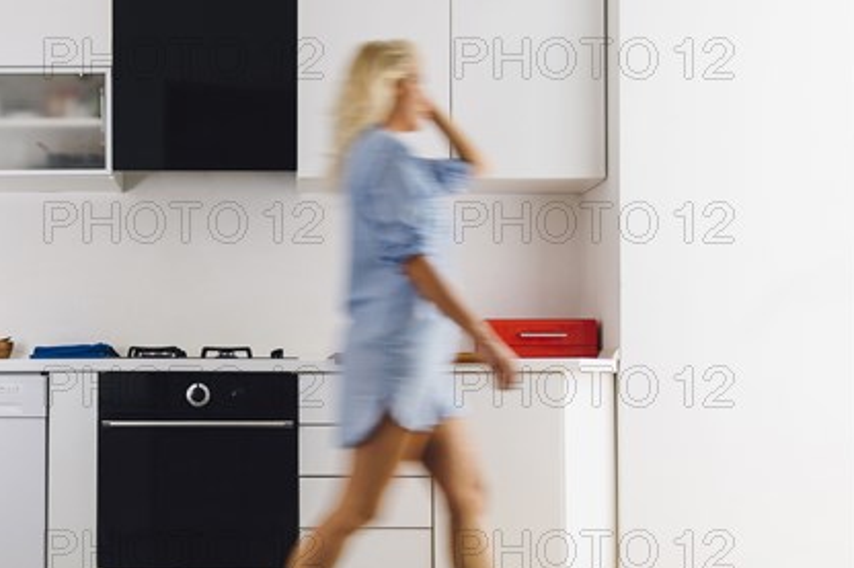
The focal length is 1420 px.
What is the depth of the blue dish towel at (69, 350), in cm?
425.0
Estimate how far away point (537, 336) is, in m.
4.27
